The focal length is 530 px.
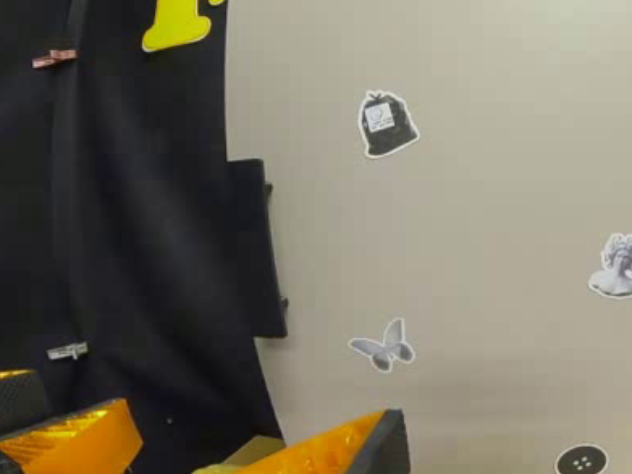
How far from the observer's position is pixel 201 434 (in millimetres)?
1042

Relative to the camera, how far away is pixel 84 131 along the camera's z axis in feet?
3.21

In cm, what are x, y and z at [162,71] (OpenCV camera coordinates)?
(-31.7, -33.4, 92.3)

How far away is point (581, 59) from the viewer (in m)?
0.26

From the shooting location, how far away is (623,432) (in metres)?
0.29

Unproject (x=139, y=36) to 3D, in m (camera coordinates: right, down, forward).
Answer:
(-0.391, -0.424, 0.939)

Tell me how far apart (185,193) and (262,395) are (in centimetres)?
44.9

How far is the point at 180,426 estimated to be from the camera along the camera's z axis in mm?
1043

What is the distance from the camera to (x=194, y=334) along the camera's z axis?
3.188 feet

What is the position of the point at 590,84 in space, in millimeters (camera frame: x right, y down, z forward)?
(160, -104, 261)

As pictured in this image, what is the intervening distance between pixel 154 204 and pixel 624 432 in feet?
2.85

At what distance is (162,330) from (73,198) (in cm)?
34.7

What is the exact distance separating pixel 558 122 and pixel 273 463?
0.856 ft

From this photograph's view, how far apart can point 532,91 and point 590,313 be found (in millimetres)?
164

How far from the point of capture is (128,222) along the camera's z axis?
3.243 ft

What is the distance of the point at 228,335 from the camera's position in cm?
95.5

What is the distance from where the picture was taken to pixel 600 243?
277mm

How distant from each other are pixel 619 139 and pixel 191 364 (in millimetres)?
944
